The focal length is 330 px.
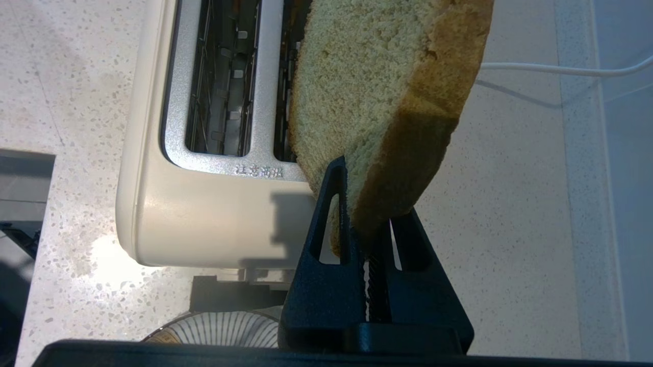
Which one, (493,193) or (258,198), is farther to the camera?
(493,193)

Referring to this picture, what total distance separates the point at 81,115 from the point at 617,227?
0.593 m

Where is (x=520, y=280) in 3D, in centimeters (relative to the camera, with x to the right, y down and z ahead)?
(23.2, 11.6, 39.1)

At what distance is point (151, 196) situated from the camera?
13.0 cm

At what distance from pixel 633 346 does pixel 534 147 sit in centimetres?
25.6

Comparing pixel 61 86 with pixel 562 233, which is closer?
pixel 61 86

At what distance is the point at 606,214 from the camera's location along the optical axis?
410 millimetres

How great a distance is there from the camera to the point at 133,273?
0.265 meters

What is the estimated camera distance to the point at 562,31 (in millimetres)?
476

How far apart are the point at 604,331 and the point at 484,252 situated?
17.5 centimetres

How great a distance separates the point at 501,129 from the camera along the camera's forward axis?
42.6 cm

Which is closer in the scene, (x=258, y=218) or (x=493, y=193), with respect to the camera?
(x=258, y=218)

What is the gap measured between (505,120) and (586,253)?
19.9 centimetres

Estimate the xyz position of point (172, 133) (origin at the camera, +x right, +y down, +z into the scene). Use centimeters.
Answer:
(-6.4, -2.1, 13.6)

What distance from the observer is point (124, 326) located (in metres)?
0.257

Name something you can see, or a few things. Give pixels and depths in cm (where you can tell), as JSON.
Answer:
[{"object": "bread", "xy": [377, 91]}, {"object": "toaster", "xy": [204, 213], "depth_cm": 13.3}]

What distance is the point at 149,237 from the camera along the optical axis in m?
0.131

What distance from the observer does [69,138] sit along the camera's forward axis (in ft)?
0.883
